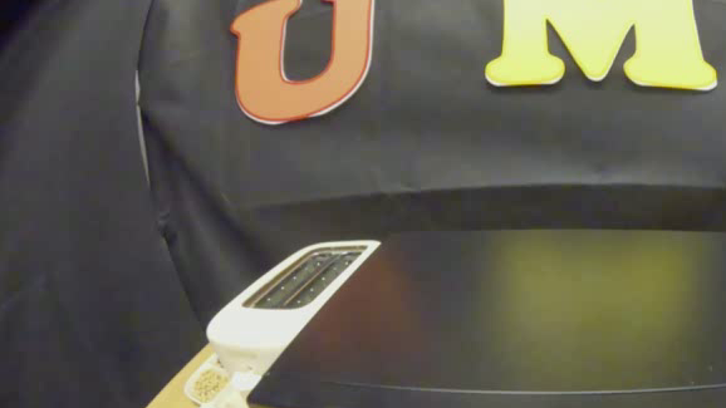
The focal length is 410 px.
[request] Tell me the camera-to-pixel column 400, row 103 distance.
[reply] 62.0 centimeters
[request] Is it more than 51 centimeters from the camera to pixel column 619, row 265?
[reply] nope
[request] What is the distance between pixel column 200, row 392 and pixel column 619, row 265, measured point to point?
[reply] 51.6 centimeters
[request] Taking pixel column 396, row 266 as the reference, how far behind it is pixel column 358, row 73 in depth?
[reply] 35.2 centimeters
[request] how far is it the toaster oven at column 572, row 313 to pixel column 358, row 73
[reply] 57.1 centimeters
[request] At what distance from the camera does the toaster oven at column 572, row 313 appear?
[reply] 18.1 centimeters
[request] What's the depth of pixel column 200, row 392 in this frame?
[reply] 45.5 centimeters
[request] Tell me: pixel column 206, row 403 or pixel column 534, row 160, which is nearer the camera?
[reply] pixel column 206, row 403
